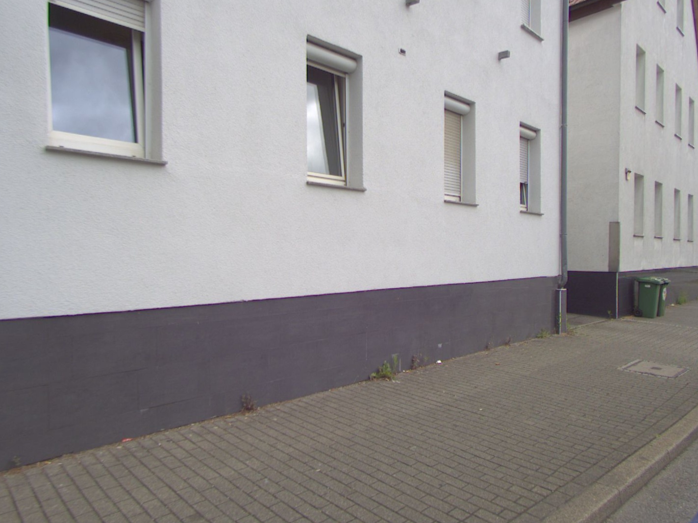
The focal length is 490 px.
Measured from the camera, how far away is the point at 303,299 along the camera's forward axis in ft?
15.6

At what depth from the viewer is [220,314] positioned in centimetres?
409

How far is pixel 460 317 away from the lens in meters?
6.79

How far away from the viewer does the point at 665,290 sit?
14126 millimetres

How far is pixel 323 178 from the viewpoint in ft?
17.3

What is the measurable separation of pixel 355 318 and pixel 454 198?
2348mm

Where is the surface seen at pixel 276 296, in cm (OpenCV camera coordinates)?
(-68, 31, 454)

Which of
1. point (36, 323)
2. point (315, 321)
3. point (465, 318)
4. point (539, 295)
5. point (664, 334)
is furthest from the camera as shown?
point (664, 334)

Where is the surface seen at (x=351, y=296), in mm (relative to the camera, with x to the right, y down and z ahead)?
(19, 360, 5213)

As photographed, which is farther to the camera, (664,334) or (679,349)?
(664,334)

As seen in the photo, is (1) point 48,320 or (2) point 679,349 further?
(2) point 679,349

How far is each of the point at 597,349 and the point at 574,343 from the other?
0.51 metres

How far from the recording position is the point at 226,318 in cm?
412

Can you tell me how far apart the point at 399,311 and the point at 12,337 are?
3.94m

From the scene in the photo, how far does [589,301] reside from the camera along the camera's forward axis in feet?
38.9

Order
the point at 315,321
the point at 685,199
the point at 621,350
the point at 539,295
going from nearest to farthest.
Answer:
1. the point at 315,321
2. the point at 621,350
3. the point at 539,295
4. the point at 685,199

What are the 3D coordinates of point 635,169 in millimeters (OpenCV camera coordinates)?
(6902, -2145, 12013)

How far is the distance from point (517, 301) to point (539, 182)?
2187mm

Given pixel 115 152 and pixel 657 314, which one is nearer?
pixel 115 152

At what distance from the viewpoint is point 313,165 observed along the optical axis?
5.97 m

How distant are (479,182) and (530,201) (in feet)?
6.93

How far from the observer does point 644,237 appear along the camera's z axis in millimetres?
12530

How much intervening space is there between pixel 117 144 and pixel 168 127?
1.37 ft
